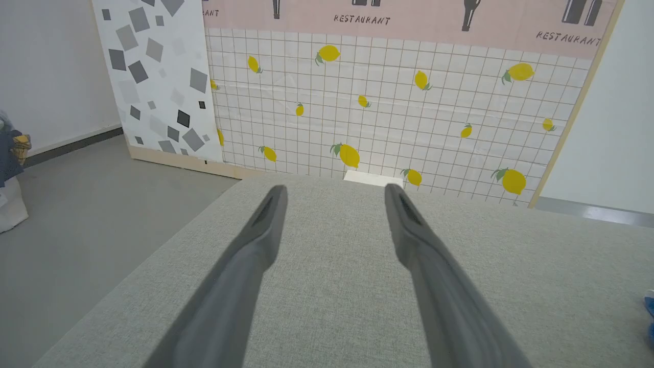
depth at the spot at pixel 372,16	76.7 cm
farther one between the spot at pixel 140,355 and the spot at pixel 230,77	The spot at pixel 230,77
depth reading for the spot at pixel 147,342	21.2 cm
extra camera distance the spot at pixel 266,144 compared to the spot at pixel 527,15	39.2 cm
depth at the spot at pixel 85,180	116.0 cm
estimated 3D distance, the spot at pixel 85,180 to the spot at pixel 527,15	182.8 cm
